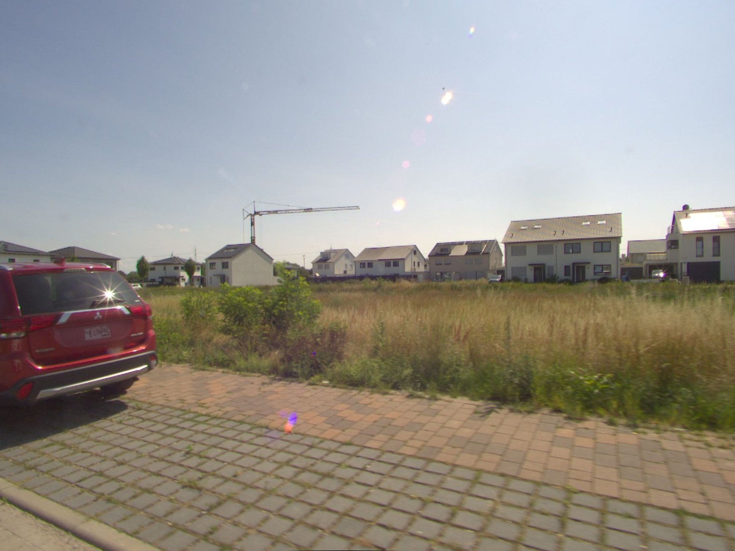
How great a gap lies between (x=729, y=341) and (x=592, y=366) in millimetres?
1568

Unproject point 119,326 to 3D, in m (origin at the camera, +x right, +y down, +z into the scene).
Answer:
(-2.76, 0.54, 4.85)

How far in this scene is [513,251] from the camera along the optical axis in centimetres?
6478

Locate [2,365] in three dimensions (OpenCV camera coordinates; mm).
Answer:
(-3333, 787, 3924)

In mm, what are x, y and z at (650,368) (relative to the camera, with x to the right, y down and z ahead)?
(3002, 958, 4971)

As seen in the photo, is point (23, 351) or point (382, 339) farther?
point (382, 339)

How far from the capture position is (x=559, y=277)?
202 ft

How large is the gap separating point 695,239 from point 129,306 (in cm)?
6498

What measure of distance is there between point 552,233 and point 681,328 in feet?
204

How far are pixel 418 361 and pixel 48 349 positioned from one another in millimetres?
4313

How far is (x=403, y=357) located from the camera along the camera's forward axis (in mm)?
6121

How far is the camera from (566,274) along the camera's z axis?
61.7 m

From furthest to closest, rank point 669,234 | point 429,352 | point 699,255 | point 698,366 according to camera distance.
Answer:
point 669,234 > point 699,255 > point 429,352 > point 698,366

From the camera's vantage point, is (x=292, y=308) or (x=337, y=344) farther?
(x=292, y=308)

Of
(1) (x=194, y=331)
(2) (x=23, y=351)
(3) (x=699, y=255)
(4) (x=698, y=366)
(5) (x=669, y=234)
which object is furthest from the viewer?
(5) (x=669, y=234)

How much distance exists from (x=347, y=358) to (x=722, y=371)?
4227 millimetres

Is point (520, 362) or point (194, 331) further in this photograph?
point (194, 331)

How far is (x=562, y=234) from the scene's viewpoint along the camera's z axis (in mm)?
62958

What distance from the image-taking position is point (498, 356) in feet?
20.2

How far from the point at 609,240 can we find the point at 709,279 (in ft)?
36.4

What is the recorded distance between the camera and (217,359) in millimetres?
7266

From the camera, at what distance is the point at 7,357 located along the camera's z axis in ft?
13.0

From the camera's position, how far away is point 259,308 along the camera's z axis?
901 cm
